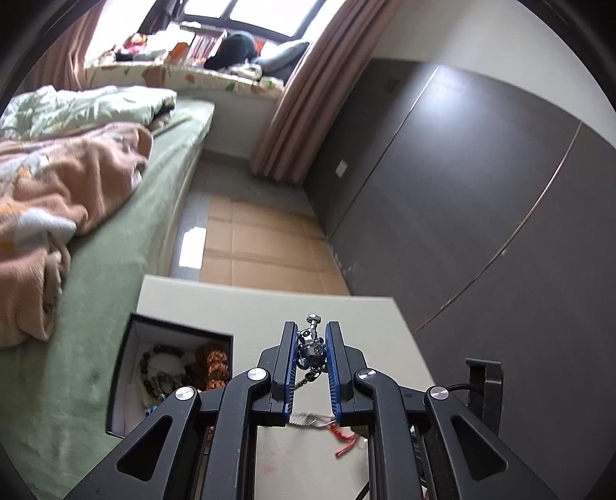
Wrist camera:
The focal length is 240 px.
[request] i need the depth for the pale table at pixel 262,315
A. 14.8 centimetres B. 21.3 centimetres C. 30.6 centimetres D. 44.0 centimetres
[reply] C. 30.6 centimetres
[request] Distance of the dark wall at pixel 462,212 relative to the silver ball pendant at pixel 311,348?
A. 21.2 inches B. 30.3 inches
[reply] B. 30.3 inches
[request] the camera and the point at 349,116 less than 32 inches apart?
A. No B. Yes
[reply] A. No
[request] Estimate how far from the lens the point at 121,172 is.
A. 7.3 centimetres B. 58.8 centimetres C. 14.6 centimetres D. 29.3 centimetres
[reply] D. 29.3 centimetres
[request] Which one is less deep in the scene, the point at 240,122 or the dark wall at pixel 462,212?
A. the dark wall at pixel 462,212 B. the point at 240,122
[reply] A. the dark wall at pixel 462,212
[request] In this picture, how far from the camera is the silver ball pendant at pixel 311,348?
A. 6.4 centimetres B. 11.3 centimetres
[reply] B. 11.3 centimetres
